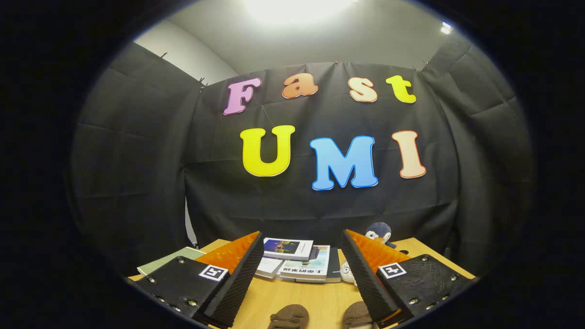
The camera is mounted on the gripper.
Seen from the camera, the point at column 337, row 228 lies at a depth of 734 mm.
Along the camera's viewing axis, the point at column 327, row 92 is 864 mm out.
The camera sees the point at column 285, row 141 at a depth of 868 mm.
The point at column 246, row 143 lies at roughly 915 mm from the camera.
